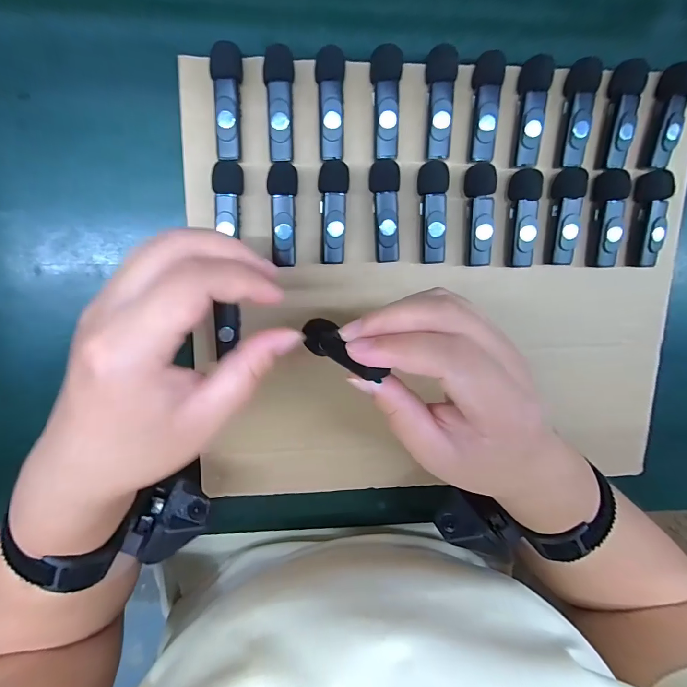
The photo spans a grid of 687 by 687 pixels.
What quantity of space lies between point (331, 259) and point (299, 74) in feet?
0.373

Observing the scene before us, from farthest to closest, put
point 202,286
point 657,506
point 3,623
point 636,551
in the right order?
point 657,506, point 636,551, point 3,623, point 202,286

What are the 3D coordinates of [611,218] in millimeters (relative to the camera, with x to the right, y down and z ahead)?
(179, -86, 273)

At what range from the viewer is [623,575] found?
294 millimetres

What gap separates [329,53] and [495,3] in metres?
0.118

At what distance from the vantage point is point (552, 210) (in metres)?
0.272

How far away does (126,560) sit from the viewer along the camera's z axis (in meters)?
0.241

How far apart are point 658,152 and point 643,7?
95 millimetres

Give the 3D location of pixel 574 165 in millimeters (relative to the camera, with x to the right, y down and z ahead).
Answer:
(151, -118, 262)

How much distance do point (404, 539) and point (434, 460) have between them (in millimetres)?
154

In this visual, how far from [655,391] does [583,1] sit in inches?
11.18

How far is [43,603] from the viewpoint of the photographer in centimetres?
20.3

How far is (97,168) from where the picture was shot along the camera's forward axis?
0.752 ft

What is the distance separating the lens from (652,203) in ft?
0.907

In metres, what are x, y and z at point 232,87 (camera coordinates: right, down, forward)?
(-0.067, -0.154, 0.214)

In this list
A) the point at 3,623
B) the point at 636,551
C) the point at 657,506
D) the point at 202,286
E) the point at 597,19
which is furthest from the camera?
the point at 657,506

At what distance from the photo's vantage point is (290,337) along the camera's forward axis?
0.544 ft

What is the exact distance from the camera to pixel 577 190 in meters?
0.264

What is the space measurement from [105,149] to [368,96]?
6.83 inches

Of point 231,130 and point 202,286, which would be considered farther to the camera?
point 231,130

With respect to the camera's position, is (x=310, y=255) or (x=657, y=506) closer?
(x=310, y=255)

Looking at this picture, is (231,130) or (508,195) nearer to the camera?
(231,130)

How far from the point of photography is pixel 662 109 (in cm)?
26.6
